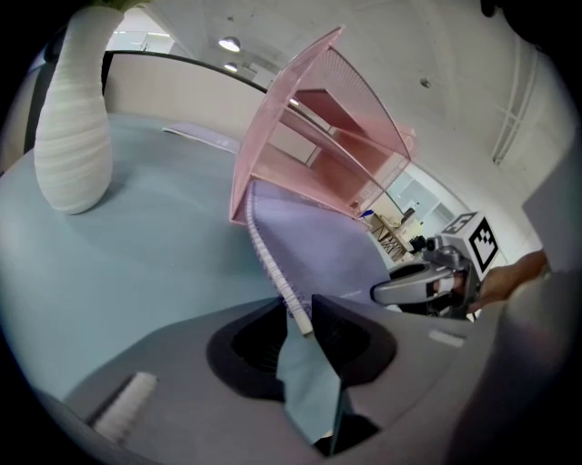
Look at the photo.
I want to know how far the spiral binding at (275, 277) is from the camera. Roughly 4.1 inches from the viewpoint.
Hey, which is nearer the camera, the spot at (328, 304) or the spot at (416, 272)? The spot at (328, 304), it seems.
Estimate the camera's range to the notebook at (318, 246). I'd say 6.2 inches.
